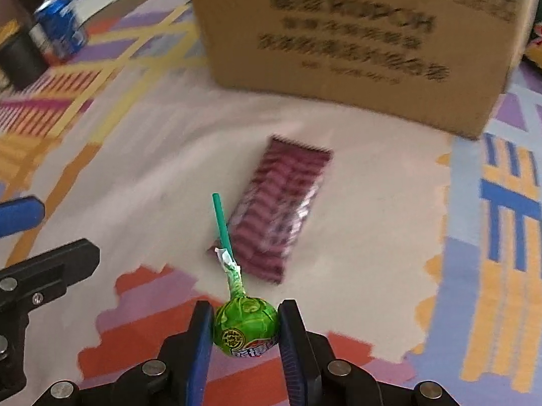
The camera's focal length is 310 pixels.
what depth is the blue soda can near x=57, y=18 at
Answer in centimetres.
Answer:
33.5 centimetres from the camera.
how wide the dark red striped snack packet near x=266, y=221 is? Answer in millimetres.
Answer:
Around 41 millimetres across.
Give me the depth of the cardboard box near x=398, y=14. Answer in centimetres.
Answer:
13.4 centimetres or so.
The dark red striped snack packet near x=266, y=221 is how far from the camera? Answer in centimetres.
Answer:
Its depth is about 17.8 centimetres.
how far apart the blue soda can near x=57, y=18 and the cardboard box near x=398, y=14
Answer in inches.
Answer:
They're about 18.6 inches apart.
